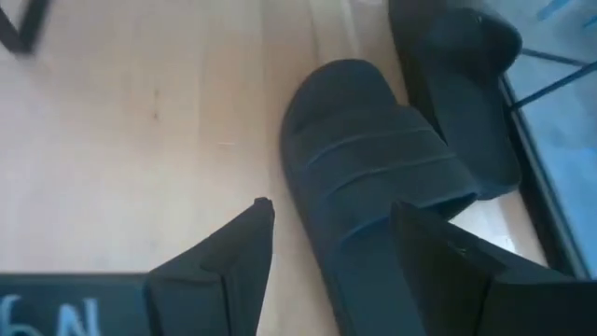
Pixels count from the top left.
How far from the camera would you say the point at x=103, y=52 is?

20.1cm.

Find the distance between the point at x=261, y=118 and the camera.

22.3cm.

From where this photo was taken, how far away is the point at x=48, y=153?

16.8cm.

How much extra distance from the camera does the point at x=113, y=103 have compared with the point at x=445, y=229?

10.8cm.

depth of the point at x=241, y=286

6.3cm.

